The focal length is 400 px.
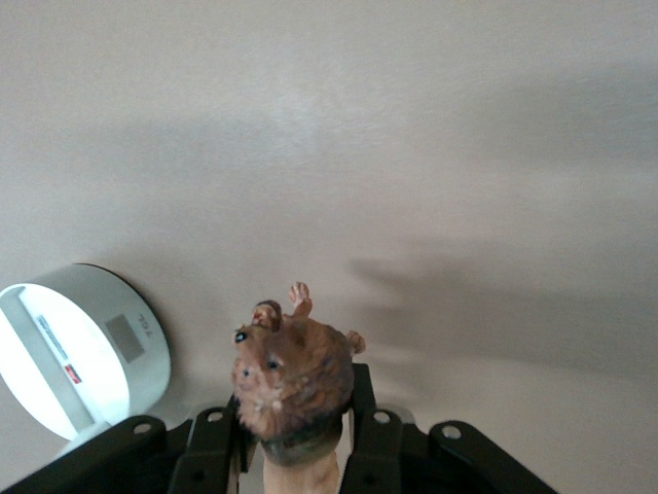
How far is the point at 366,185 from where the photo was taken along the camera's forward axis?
191 millimetres

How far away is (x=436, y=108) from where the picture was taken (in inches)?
6.75

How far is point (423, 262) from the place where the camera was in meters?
0.193

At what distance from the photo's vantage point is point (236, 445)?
0.116m

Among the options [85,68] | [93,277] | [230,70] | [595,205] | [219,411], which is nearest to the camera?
[219,411]

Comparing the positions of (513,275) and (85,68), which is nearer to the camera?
(513,275)

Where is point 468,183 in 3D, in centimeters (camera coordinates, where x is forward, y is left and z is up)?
(17.6, -6.0, 3.0)

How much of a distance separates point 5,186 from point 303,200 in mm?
217

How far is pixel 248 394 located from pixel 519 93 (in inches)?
5.97

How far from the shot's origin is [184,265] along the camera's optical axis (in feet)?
0.784

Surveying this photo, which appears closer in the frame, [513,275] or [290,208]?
[513,275]

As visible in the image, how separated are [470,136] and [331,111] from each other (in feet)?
0.208

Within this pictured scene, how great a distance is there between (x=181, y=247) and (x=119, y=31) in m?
0.119

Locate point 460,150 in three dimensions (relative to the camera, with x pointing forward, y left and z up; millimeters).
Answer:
(173, -56, 44)

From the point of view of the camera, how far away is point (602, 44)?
147 mm

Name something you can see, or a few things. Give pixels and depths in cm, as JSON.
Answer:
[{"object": "reddish-brown lion statue", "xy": [293, 376], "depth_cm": 10.6}]

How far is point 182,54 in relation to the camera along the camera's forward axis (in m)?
0.200

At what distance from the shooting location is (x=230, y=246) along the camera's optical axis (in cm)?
22.5
